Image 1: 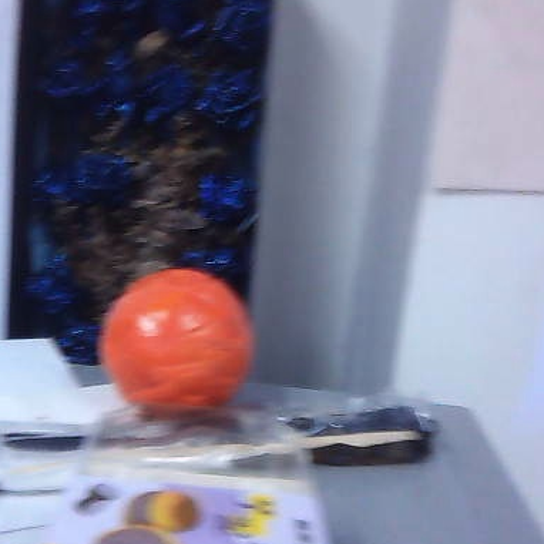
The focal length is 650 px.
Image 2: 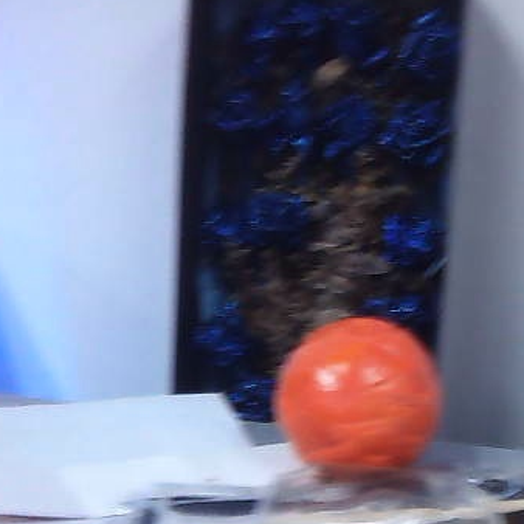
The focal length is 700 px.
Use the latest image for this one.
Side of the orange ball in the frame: right.
